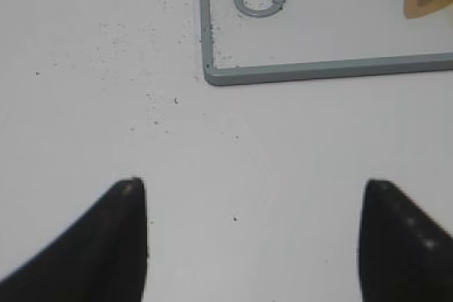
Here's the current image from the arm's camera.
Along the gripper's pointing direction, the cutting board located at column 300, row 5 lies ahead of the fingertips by 343 millimetres.
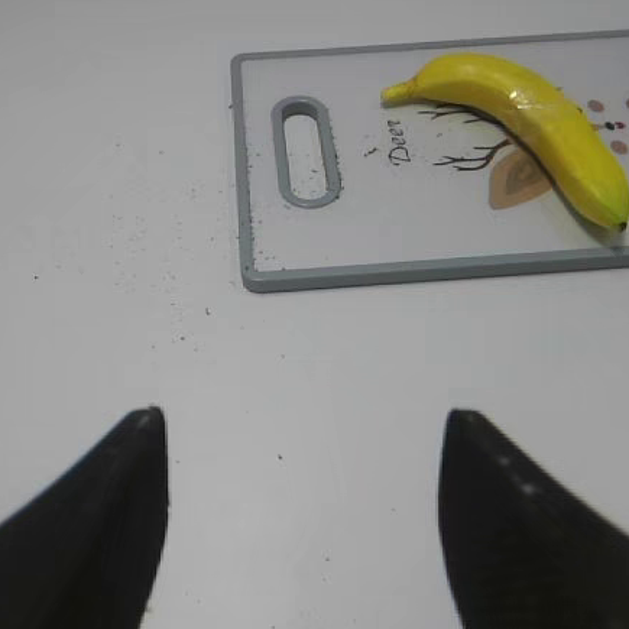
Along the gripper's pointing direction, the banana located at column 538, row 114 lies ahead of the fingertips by 353 millimetres.
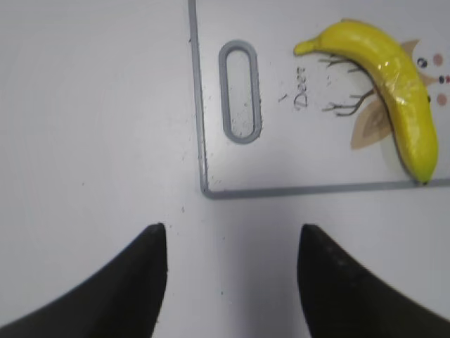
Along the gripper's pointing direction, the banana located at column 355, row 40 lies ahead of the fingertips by 242 millimetres.
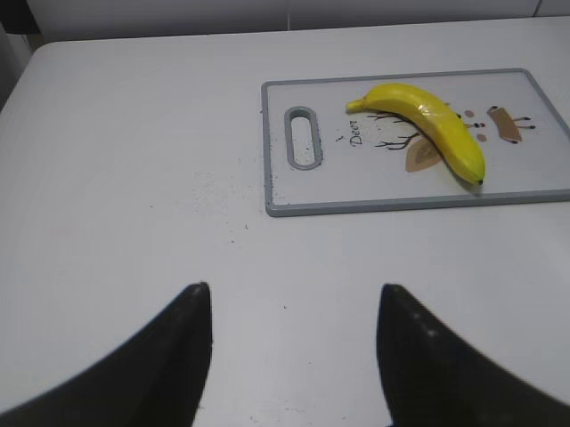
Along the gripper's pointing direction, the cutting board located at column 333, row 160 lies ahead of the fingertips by 382 millimetres.
